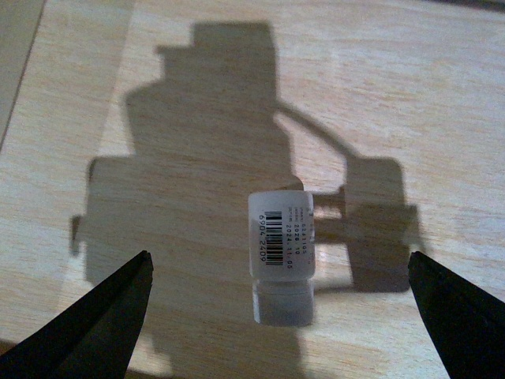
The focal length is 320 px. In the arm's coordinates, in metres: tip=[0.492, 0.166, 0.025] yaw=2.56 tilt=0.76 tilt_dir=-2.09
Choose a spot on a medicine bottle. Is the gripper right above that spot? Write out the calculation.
Medicine bottle: at (282, 257)
Going straight down, the gripper lands at: (275, 264)
Offset right in the picture: about 0.003 m
Offset up in the picture: about 0.003 m
Picture right, in the arm's axes = (cos(yaw), sin(yaw)) = (cos(2.56), sin(2.56)) = (-0.836, 0.549)
Picture up, in the arm's axes = (-sin(yaw), cos(yaw)) = (-0.549, -0.836)
Move = offset right * picture right + offset up * picture up = 0.003 * (-0.836, 0.549) + 0.003 * (-0.549, -0.836) = (-0.004, -0.001) m
New position = tip + move = (0.492, 0.166) + (-0.004, -0.001) = (0.488, 0.165) m
Distance to move = sqrt((-0.004)^2 + (-0.001)^2) = 0.004 m
Lined up (within 0.02 m)? 0.004 < 0.02, so yes
